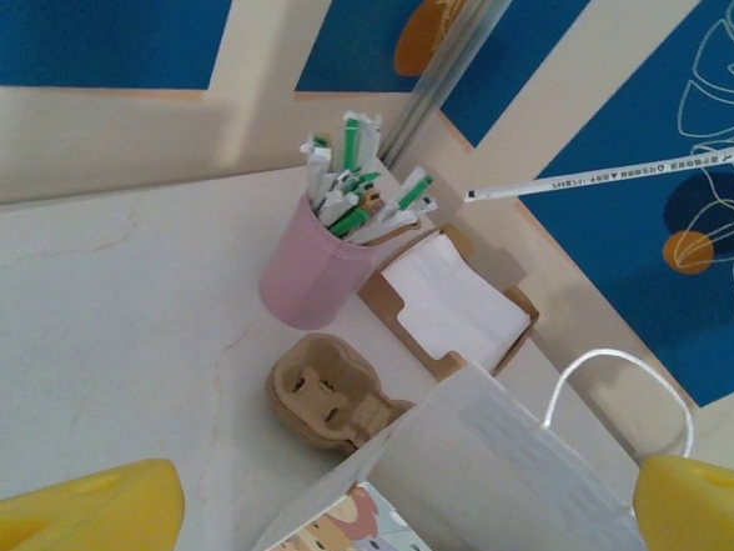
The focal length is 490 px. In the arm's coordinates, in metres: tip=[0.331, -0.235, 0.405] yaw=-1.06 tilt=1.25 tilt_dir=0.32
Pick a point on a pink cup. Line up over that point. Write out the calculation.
Pink cup: at (315, 271)
Where the gripper would land: below the picture
Gap right in the picture: about 0.046 m
Gap up in the picture: about 0.334 m
Picture right, in the arm's axes = (cos(yaw), sin(yaw)) = (cos(-1.06), sin(-1.06)) = (0.489, -0.872)
Picture up, in the arm's axes = (-sin(yaw), cos(yaw)) = (0.872, 0.489)
Move = gap right * picture right + gap up * picture up = 0.046 * (0.489, -0.872) + 0.334 * (0.872, 0.489) = (0.314, 0.123) m
Target = tip + move = (0.331, -0.235) + (0.314, 0.123) = (0.645, -0.112) m
Distance to move = sqrt(0.314^2 + 0.123^2) = 0.337 m
Lined up before moving (within 0.02 m)? 0.337 >= 0.02, so no
